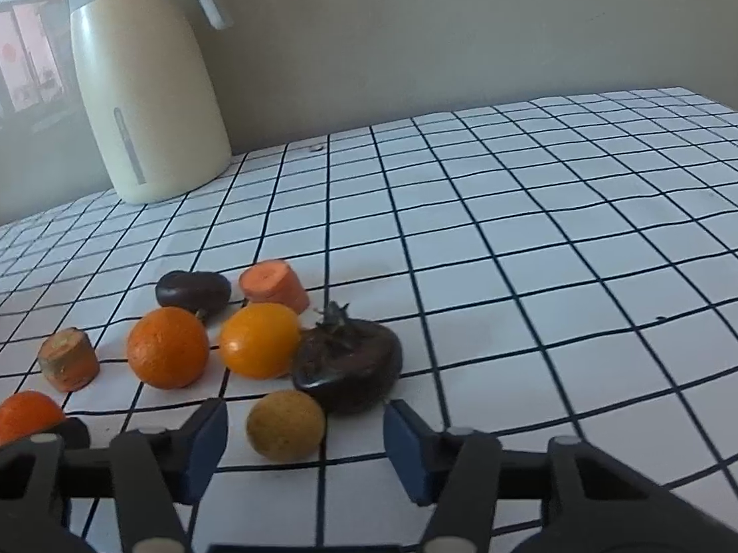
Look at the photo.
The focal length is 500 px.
> Which is longer, physically speaking: the small tan fruit at <286, 421> or the orange fruit at <169, 352>?
the orange fruit
> Given that the orange fruit at <169, 352> won't move, must the small tan fruit at <286, 421> go left or right to reach it?
left
> Hey, the place where the dark wrinkled fruit at <349, 362> is: how would the small tan fruit at <286, 421> have to move to get there, in the camera's left/right, up/down and forward/back? Roughly is fine.
right 0.02 meters / up 0.02 meters / forward 0.02 meters
